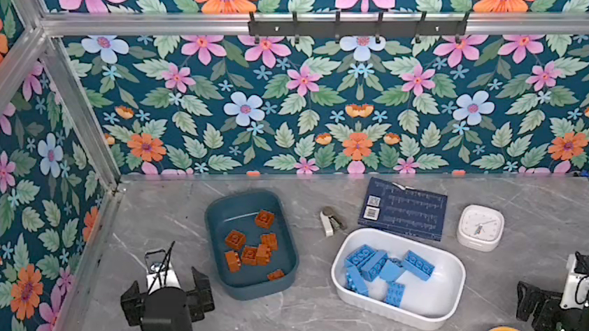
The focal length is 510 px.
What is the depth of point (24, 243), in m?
0.94
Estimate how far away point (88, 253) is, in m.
1.14
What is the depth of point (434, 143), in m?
1.19
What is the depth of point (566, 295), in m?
0.82
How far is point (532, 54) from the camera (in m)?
1.02
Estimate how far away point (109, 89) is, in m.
1.07
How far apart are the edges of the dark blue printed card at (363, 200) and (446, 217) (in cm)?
18.7
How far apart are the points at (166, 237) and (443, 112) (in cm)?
66.6
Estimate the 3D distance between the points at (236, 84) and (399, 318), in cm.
58.1
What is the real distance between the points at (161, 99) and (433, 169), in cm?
64.4
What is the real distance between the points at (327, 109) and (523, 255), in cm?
52.4
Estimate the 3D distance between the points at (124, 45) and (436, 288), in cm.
77.6
